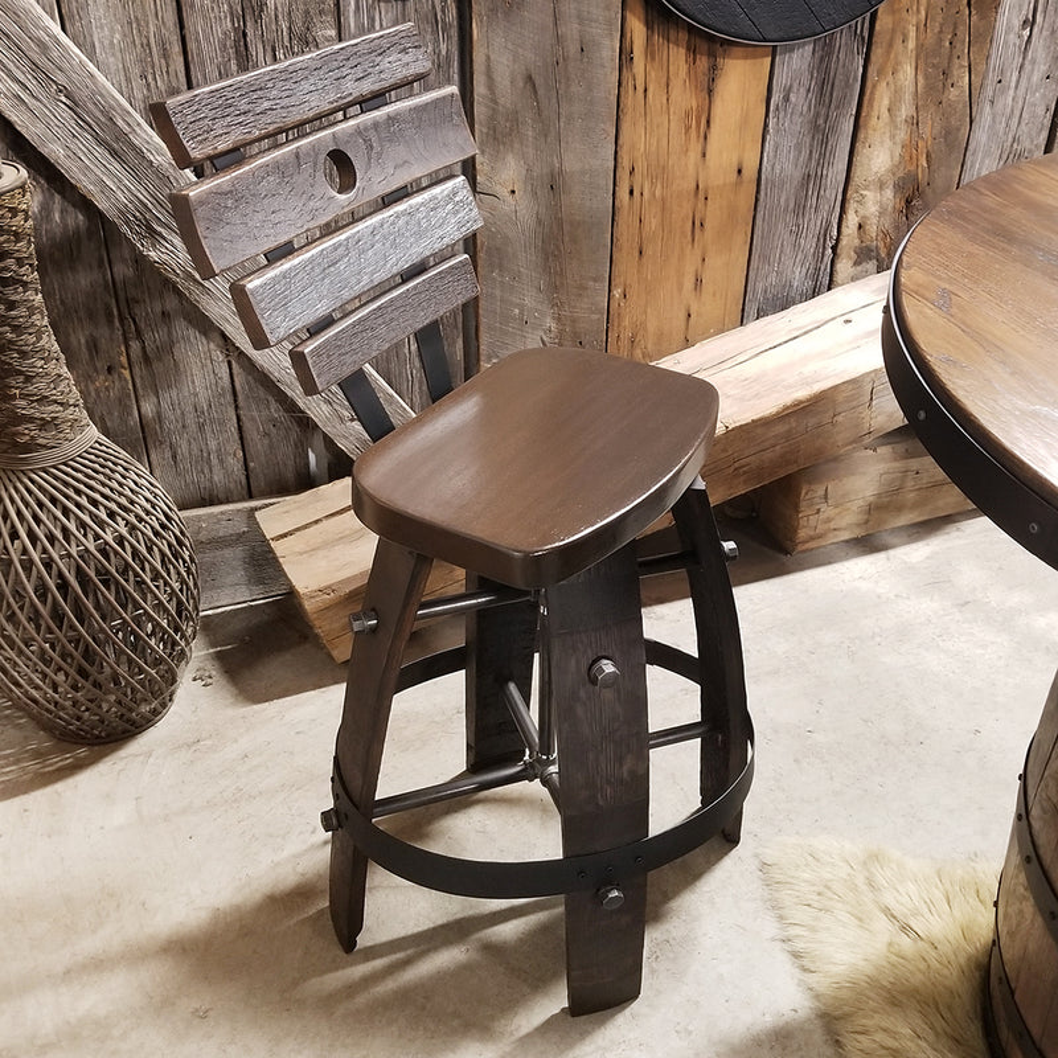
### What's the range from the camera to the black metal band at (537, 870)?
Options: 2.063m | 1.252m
2.063m

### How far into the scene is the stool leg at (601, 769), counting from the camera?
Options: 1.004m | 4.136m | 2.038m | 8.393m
2.038m

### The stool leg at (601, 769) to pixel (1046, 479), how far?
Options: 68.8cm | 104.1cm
68.8cm

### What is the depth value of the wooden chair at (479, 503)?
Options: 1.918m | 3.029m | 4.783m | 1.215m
1.918m

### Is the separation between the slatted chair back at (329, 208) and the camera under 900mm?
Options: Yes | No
No

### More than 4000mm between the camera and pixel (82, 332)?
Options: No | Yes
No

